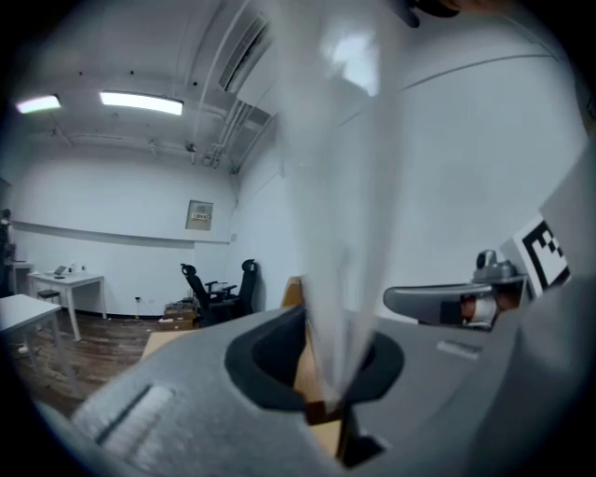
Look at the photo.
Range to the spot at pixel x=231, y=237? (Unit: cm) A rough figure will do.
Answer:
249 cm
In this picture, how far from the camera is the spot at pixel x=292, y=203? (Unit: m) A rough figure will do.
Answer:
1.24 m
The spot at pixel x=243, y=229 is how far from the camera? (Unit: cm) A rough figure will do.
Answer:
213 cm
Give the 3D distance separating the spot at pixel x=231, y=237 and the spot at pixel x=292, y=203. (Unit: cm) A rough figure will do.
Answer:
179 cm
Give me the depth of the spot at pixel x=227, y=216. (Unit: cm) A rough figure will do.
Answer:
251 cm
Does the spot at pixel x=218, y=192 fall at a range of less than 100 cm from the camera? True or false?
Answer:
false
